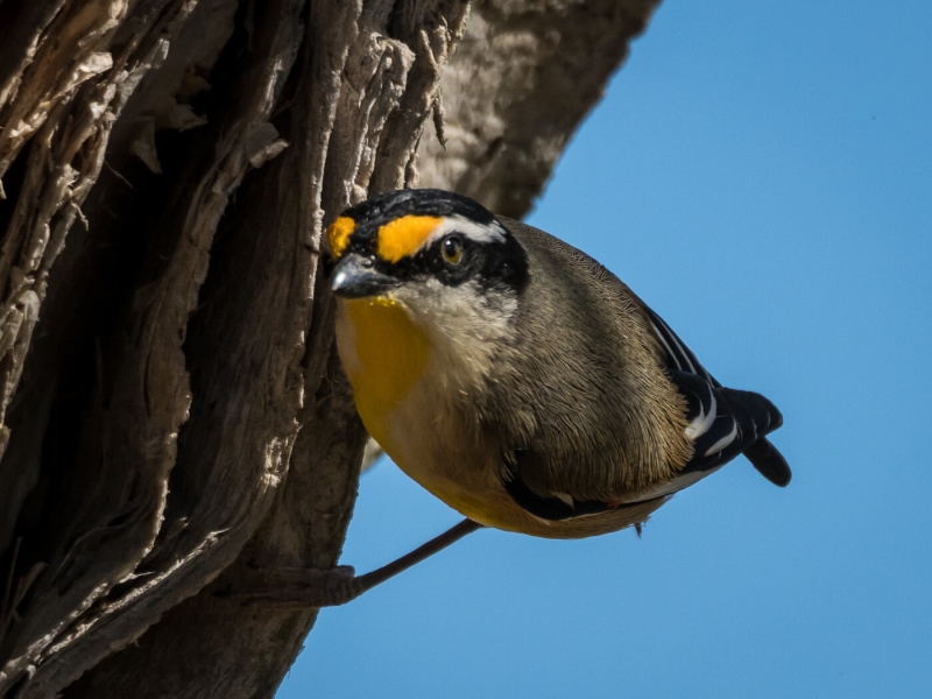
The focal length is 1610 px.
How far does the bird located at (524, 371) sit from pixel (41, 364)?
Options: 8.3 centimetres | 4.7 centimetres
8.3 centimetres
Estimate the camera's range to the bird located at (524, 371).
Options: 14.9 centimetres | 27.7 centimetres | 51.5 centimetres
27.7 centimetres
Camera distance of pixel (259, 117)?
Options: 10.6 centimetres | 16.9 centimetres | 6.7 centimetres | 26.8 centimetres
26.8 centimetres
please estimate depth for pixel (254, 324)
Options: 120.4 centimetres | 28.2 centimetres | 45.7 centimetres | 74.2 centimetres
28.2 centimetres
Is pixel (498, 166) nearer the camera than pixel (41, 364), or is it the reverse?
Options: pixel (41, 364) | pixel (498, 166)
pixel (41, 364)
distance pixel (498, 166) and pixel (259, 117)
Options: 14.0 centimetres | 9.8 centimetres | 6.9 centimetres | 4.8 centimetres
14.0 centimetres
